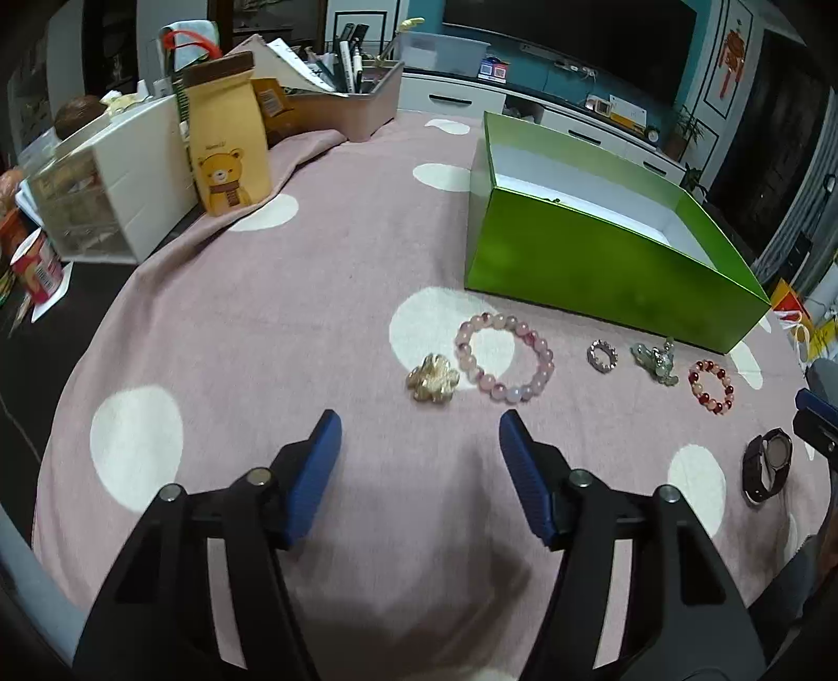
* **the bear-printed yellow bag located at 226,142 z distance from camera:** 7.3 inches
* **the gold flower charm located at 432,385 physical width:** 0.9 inches
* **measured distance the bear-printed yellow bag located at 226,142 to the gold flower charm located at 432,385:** 9.3 inches
